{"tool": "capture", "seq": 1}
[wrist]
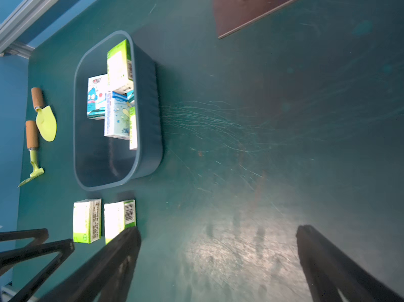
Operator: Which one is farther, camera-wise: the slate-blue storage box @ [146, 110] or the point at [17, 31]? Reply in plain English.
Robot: The point at [17, 31] is the farther one.
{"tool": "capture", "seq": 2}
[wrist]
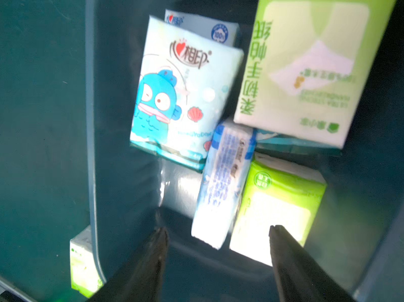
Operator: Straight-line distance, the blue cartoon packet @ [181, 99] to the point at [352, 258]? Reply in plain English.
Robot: I'd say 0.133 metres.
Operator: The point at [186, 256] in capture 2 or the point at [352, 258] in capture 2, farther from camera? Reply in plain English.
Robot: Probably the point at [186, 256] in capture 2.
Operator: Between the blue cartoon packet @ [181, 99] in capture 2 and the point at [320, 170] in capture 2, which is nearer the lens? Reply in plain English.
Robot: I'd say the blue cartoon packet @ [181, 99] in capture 2.
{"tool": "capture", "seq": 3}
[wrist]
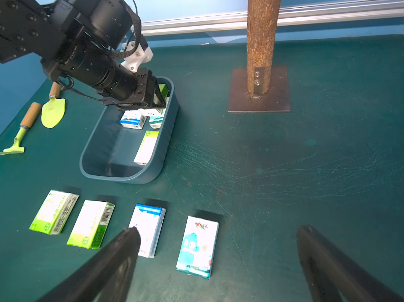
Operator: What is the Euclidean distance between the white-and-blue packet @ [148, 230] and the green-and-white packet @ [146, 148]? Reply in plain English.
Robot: It's about 0.158 metres.
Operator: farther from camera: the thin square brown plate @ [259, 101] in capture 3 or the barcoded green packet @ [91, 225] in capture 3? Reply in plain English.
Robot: The farther one is the thin square brown plate.
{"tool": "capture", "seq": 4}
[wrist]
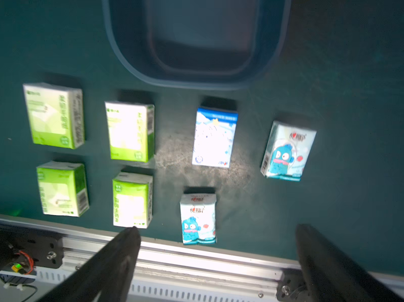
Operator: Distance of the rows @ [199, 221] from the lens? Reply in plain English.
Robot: I'd say 0.263 metres.
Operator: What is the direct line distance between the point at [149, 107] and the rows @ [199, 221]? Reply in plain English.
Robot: Roughly 0.170 metres.
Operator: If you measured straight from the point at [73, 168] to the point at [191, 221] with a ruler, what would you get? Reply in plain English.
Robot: Around 0.188 metres, point to point.
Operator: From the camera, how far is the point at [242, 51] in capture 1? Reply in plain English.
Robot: Roughly 0.252 metres.
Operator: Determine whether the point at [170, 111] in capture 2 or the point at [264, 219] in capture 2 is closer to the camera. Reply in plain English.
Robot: The point at [170, 111] in capture 2 is closer.
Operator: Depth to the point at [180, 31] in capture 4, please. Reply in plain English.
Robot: 0.209 metres from the camera.
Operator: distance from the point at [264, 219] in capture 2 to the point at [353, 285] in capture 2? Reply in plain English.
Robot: 0.056 metres or so.
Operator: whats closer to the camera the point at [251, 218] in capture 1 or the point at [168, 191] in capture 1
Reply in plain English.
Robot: The closer one is the point at [251, 218] in capture 1.
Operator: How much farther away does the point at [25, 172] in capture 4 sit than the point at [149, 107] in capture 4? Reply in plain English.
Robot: Around 0.064 metres, I think.
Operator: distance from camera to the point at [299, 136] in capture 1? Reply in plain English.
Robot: About 0.208 metres.
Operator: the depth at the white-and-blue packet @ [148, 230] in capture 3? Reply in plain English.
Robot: 0.313 metres from the camera.
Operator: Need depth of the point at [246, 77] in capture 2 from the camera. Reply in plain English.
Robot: It's 0.084 metres away.
